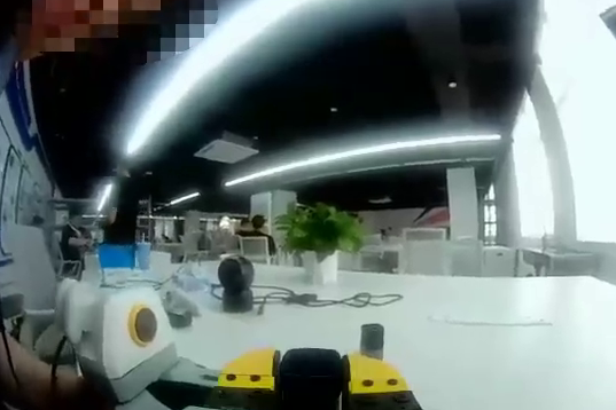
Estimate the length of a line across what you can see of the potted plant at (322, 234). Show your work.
True size ≈ 23.4 cm
Edges: (301, 253), (349, 213)
Apparent size = √((349 - 301)² + (253 - 213)²) = 62 px
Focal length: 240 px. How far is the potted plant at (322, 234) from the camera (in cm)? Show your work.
Depth = focal length · true size / apparent size = 240 · 23.4 / 62 = 90.6 cm
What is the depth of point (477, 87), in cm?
203.3
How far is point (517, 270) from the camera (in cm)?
181.1
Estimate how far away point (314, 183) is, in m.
5.015
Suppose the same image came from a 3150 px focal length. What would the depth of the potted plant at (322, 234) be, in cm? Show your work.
Depth = focal length · true size / apparent size = 3150 · 23.4 / 62 = 1188.9 cm
